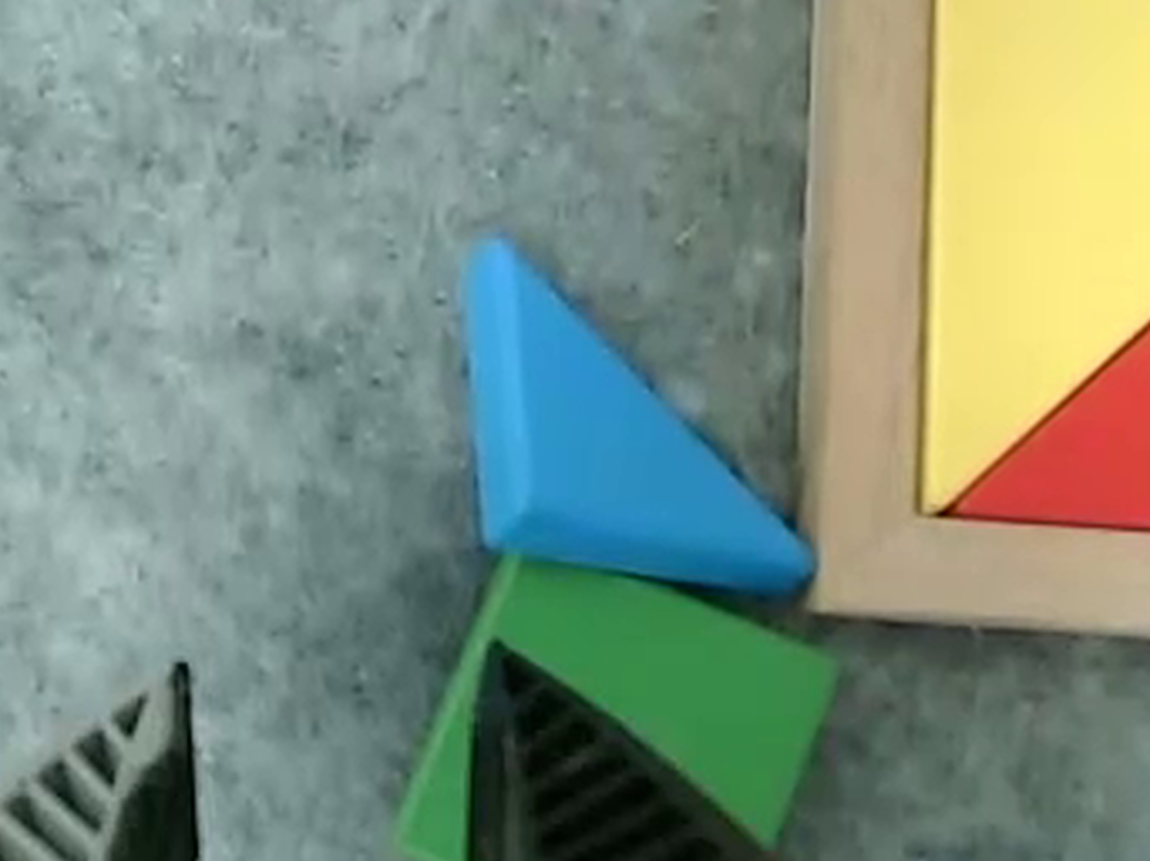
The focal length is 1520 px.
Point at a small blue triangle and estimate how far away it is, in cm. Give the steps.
Position in the image: (593, 475)
Edge pixels: (502, 550), (658, 397)
Size in pixels = sqrt((658 - 502)^2 + (550 - 397)^2) = 219 px
Real size: about 2.3 cm
Distance from the camera = focal length * real size / size in pixels = 1520 * 2.3 / 219 = 16.0 cm
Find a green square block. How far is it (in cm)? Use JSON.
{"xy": [711, 687], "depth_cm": 15.0}
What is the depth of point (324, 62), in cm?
16.9
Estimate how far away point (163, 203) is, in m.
0.167
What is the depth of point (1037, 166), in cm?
15.8
